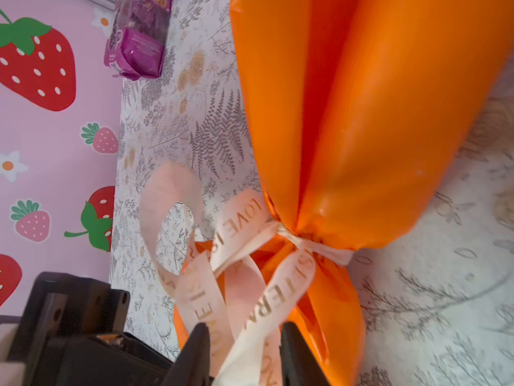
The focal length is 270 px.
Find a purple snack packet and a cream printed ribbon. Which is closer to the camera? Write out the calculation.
Purple snack packet: at (134, 52), depth ≈ 43.7 cm
Cream printed ribbon: at (237, 367), depth ≈ 13.5 cm
Depths: 13.5 < 43.7
Answer: cream printed ribbon
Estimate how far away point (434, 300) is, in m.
0.15
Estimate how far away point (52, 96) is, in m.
0.63
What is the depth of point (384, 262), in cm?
17.1
